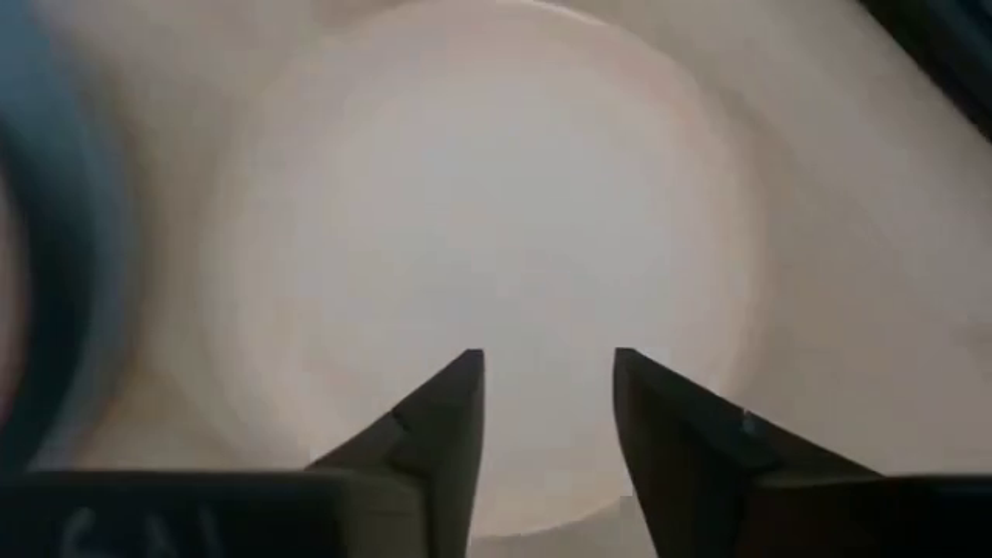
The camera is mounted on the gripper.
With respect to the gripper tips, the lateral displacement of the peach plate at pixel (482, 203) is 1.6 cm left.
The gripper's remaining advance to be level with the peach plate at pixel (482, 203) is 9.6 cm.
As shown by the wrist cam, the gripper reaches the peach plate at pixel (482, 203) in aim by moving up.
